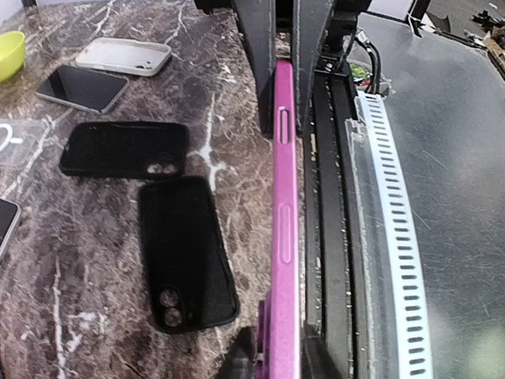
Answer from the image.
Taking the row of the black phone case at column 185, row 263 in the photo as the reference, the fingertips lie below it.
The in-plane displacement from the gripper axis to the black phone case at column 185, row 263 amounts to 7.9 cm left and 9.4 cm down.
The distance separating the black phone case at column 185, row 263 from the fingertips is 19.2 cm.
